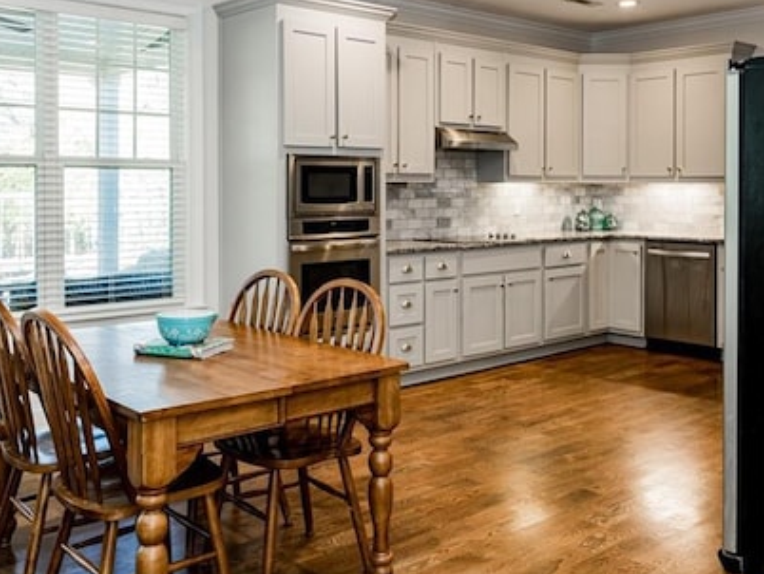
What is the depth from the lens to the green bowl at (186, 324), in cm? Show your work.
Edge pixels: (156, 324), (217, 318)
Physical size parallel to the image plane ≈ 20.5 cm
Size in pixels = sqrt((217 - 156)^2 + (324 - 318)^2) = 61 px
Focal length ≈ 930 px
Distance = focal length * physical size / size in pixels = 930 * 20.5 / 61 = 312.5 cm
